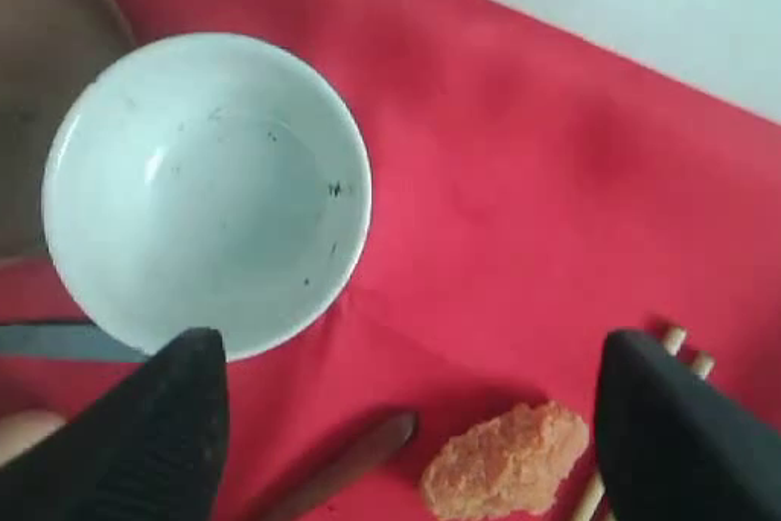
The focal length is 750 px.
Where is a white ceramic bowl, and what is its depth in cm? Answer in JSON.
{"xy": [207, 180], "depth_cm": 33.6}
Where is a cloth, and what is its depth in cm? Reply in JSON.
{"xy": [570, 197], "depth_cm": 32.2}
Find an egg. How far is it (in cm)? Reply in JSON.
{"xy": [11, 436], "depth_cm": 31.1}
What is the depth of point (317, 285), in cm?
30.1
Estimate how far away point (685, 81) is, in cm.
32.8
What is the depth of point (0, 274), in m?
0.35
